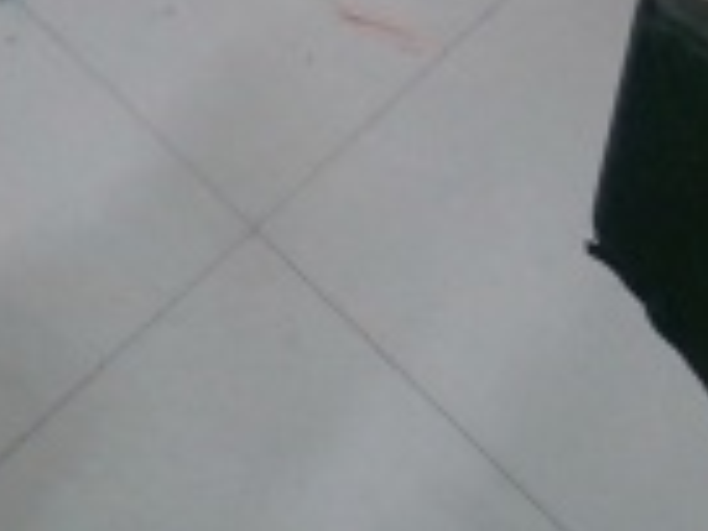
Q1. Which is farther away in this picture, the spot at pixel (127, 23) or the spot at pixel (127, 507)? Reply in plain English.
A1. The spot at pixel (127, 23) is further.

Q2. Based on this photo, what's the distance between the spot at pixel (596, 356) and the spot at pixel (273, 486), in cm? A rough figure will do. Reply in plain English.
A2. 5 centimeters or so.

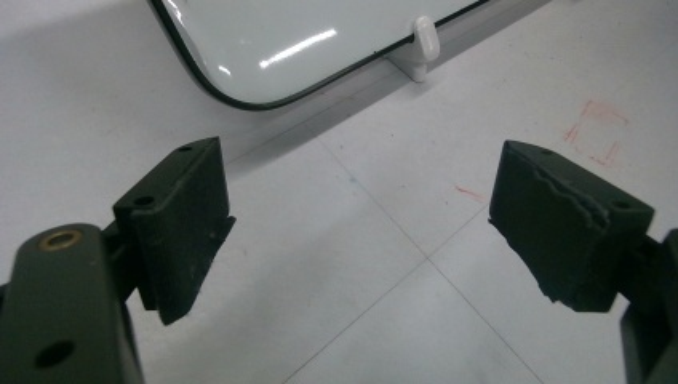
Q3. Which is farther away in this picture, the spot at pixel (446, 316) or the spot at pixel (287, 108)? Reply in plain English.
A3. The spot at pixel (287, 108) is further.

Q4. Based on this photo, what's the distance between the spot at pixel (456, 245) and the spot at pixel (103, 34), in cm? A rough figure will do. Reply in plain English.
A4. 23 centimeters or so.

